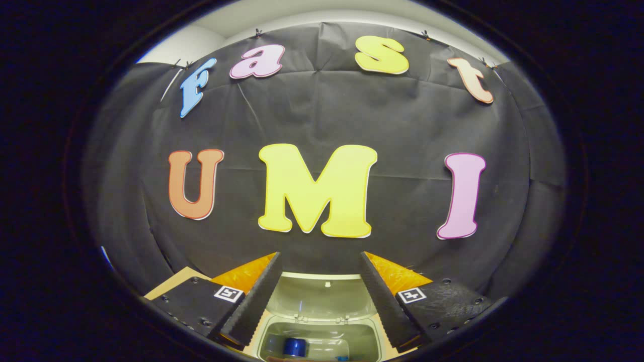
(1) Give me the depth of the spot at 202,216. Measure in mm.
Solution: The camera is 445 mm from the spot at 202,216.
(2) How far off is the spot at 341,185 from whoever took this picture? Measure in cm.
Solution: I'd estimate 42.9 cm.
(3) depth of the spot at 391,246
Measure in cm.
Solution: Approximately 41.7 cm.
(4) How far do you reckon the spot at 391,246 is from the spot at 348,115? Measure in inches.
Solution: Roughly 17.6 in in a straight line.
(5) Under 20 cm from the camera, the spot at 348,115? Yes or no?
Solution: no
